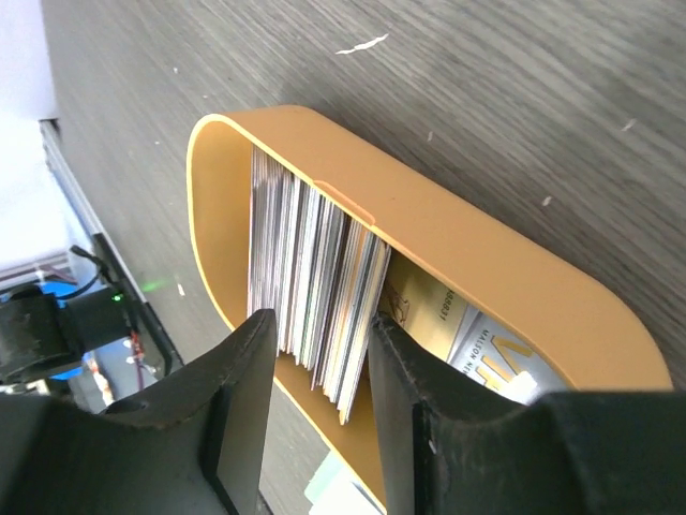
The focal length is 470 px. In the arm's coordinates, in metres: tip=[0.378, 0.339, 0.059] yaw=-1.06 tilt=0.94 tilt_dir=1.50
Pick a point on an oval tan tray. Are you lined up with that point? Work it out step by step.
Oval tan tray: at (480, 259)
Going straight down, the gripper lands at: (356, 303)
Error right in the picture: about 0.045 m
Error up in the picture: about 0.031 m
Picture right, in the arm's axes = (cos(yaw), sin(yaw)) = (cos(-1.06), sin(-1.06)) = (0.489, -0.872)
Picture up, in the arm's axes = (-sin(yaw), cos(yaw)) = (0.872, 0.489)
Move = error right * picture right + error up * picture up = 0.045 * (0.489, -0.872) + 0.031 * (0.872, 0.489) = (0.049, -0.024) m
New position = tip + move = (0.378, 0.339) + (0.049, -0.024) = (0.427, 0.315) m
Length of the move = sqrt(0.049^2 + (-0.024)^2) = 0.055 m
Lined up (within 0.02 m)? 0.055 >= 0.02, so no
